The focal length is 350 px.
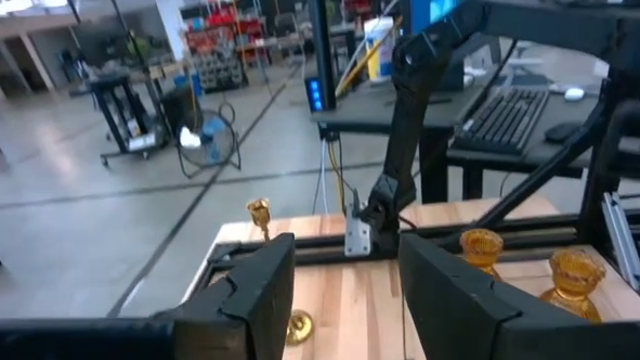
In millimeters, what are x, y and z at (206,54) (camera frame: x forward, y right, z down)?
(4494, -1459, -1603)

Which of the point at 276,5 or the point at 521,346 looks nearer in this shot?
the point at 521,346

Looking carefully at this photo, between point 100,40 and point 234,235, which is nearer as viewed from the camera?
point 234,235

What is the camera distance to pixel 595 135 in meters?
0.535

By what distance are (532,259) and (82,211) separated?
11.773 feet

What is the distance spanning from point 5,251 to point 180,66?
241.7 centimetres

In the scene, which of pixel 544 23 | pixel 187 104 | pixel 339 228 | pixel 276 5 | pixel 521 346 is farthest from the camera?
pixel 276 5

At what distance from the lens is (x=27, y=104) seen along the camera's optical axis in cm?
555.6

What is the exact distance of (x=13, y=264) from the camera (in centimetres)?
258.3

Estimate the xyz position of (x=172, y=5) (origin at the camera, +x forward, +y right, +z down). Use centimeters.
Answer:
(426.0, -179.6, -211.9)

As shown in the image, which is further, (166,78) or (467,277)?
(166,78)

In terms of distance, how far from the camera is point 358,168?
117.32 inches

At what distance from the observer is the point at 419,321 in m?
0.090

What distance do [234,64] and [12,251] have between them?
3168mm

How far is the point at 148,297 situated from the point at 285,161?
5.776ft

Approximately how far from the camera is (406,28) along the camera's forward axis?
26.43 inches

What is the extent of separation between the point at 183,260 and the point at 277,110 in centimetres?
304.8

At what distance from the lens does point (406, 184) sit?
0.600m

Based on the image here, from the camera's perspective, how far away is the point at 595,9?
0.347m

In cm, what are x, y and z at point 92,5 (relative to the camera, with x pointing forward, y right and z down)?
(407.7, -266.9, -203.9)

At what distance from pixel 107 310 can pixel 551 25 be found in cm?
233.8

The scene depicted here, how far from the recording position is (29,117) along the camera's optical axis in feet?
18.452

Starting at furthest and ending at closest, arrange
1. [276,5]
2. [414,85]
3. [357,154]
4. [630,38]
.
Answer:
[276,5]
[357,154]
[414,85]
[630,38]
